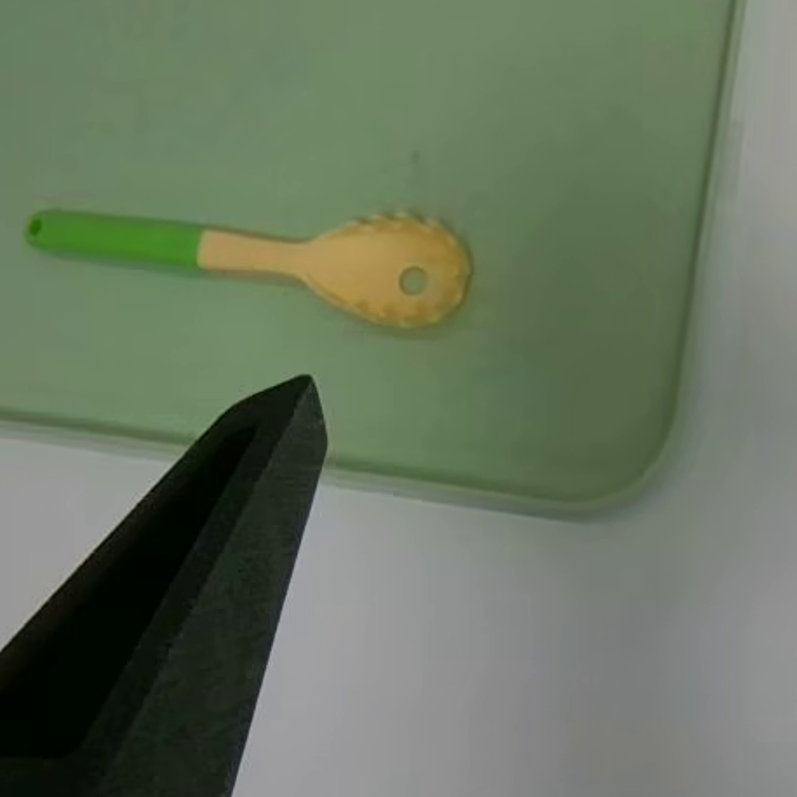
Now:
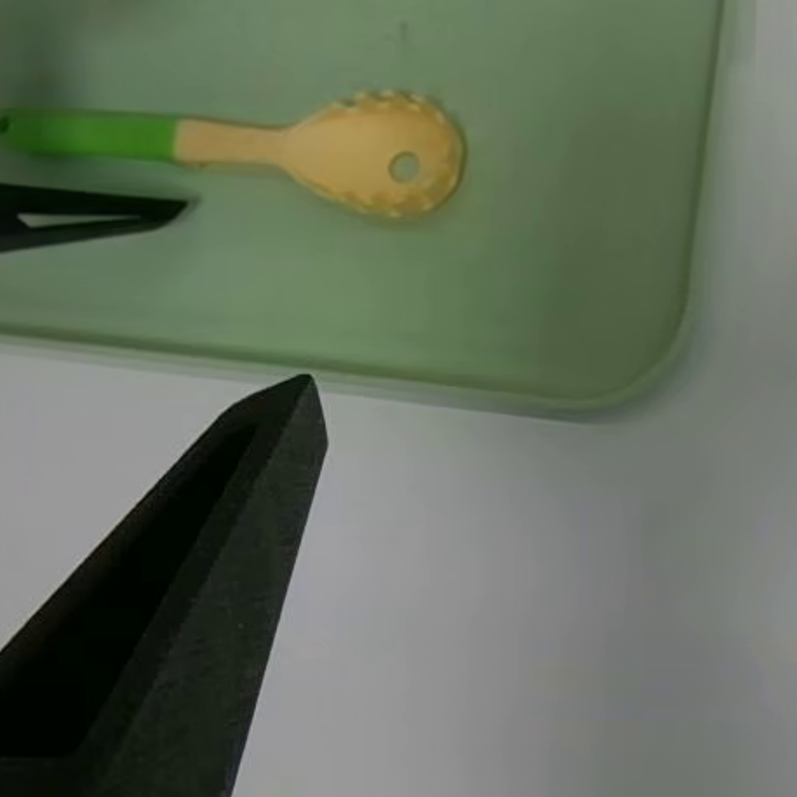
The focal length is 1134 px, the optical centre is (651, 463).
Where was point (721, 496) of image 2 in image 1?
[700, 593]
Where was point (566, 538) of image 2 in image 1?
[554, 629]
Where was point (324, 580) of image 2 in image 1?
[323, 663]
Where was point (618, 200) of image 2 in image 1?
[611, 319]
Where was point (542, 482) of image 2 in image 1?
[533, 576]
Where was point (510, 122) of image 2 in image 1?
[514, 244]
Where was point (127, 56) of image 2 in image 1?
[157, 169]
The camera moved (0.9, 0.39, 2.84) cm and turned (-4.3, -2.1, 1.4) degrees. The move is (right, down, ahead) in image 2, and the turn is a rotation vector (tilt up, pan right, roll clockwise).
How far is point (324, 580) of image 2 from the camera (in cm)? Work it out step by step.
Same point in image 1: (323, 663)
Lens distortion: small
Corrected for the turn = (323, 663) rotated by (4.3, 2.1, -1.4) degrees = (375, 582)
Disparity in x = 375 - 324 = 51 px
Pixels from centre = 375 - 651 = -276 px
Depth = (focal length * move right - pixels from centre * move ahead) / disparity = (1134 * 0.9 - (-276) * 2.84) / 51 = (1020.6 - (-783.84)) / 51 = 1804.44 / 51 = 35.4 cm
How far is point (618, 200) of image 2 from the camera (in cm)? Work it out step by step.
Same point in image 1: (611, 319)
Lens distortion: small
Corrected for the turn = (611, 319) rotated by (4.3, 2.1, -1.4) degrees = (648, 232)
Disparity in y = 232 - 200 = 32 px
Pixels from centre = 232 - 463 = -231 px
Depth = (focal length * move down - pixels from centre * move ahead) / disparity = (1134 * 0.39 - (-231) * 2.84) / 32 = (442.26 - (-656.04)) / 32 = 1098.3 / 32 = 34.3 cm
